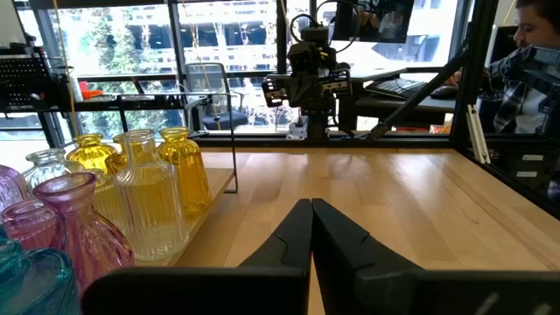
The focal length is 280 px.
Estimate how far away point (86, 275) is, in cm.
20.1
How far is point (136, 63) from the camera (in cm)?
266.8
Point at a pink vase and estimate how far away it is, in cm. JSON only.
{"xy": [96, 246], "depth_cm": 21.5}
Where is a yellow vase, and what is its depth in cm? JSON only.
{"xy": [178, 150], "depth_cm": 33.0}
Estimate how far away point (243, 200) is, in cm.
48.1
